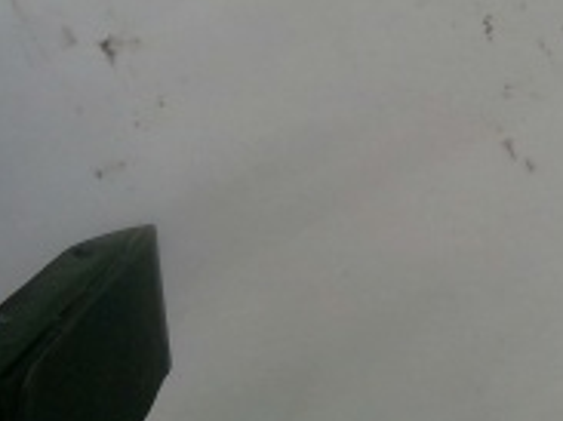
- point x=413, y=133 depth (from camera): 23.6 centimeters.
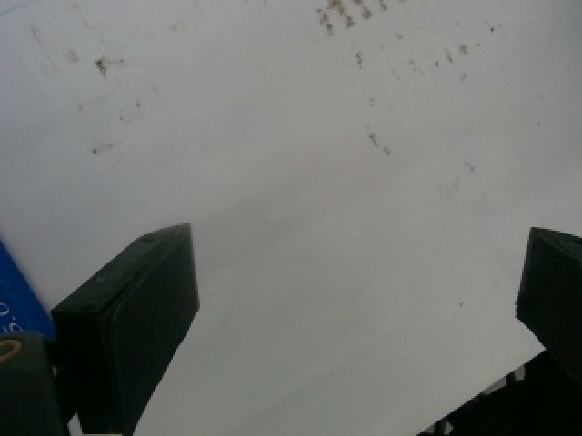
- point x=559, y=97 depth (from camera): 23.0 centimeters.
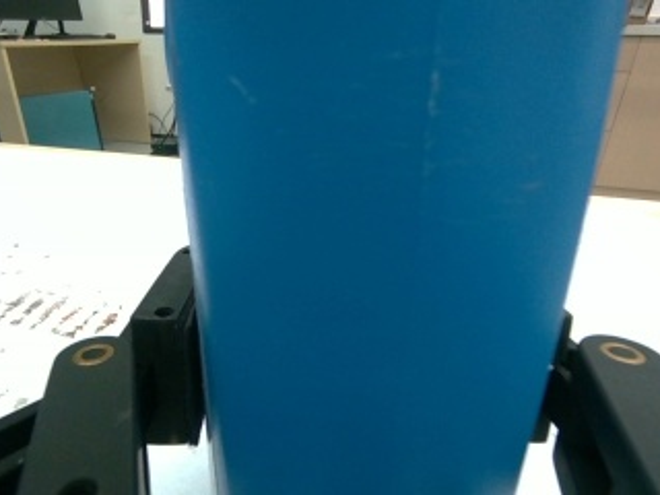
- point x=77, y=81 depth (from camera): 276.1 centimeters.
